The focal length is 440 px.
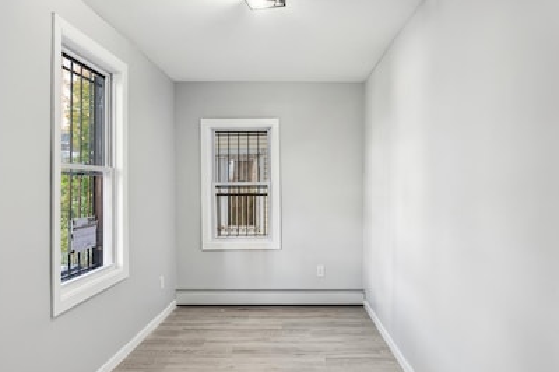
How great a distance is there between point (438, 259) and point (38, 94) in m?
2.31

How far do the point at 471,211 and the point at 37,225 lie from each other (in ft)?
7.06

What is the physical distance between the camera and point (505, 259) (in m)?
1.66

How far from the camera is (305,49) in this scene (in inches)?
149

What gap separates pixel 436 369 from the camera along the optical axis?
7.81ft

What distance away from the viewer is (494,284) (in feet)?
5.71

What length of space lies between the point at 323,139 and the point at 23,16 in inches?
126

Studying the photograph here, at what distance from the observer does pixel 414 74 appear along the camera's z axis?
2.93 m

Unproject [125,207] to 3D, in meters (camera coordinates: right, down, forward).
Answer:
(-1.19, 0.18, 3.45)

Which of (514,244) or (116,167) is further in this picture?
(116,167)

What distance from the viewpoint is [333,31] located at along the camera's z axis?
335 centimetres

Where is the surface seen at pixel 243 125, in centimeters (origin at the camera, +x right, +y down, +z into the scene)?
(-38, -66, 492)

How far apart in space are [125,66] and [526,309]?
3.17 metres

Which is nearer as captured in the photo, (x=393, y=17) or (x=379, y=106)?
(x=393, y=17)

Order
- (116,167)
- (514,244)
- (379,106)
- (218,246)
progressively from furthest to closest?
(218,246), (379,106), (116,167), (514,244)

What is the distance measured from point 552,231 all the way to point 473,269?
639 millimetres

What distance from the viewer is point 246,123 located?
491cm

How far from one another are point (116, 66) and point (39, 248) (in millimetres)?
1580

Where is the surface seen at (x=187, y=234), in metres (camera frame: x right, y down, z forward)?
(-1.01, 0.54, 4.90)

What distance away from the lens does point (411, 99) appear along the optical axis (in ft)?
9.82

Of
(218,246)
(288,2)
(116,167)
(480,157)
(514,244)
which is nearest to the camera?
(514,244)

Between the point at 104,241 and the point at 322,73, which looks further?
the point at 322,73

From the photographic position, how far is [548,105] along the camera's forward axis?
1.40 metres
